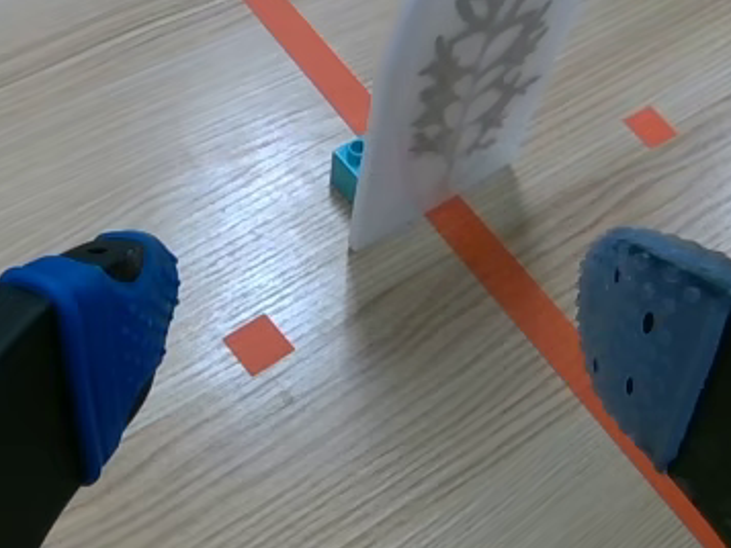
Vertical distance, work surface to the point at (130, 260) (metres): 0.186
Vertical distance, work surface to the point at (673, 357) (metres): 0.193
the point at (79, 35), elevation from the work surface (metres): 0.000
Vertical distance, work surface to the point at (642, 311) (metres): 0.190
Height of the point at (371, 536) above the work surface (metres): 0.000
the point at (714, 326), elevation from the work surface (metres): 0.202
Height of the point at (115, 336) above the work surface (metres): 0.187
